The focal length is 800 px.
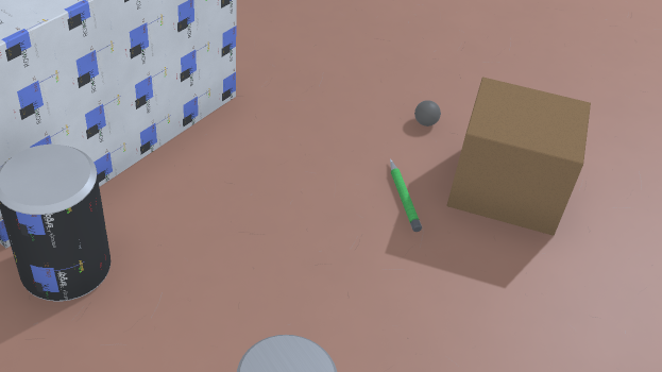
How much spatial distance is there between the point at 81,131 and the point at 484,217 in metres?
0.369

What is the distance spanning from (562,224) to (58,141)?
454 mm

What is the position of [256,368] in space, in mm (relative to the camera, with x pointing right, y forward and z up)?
(-43, 461, -105)

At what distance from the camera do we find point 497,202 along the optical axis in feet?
2.395

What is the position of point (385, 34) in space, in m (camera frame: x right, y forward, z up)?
(0.064, 0.948, 0.179)

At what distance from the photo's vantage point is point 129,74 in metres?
0.688

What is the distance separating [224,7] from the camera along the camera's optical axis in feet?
2.463

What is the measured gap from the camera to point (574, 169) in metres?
0.681

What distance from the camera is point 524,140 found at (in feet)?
2.260

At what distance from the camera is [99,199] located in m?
0.606

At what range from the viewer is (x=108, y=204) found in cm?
71.7

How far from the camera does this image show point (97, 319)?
629 millimetres

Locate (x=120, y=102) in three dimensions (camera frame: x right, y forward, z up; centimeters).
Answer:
(-18.5, 69.7, 7.3)

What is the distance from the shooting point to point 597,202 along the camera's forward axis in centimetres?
77.4

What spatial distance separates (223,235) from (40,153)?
0.580ft
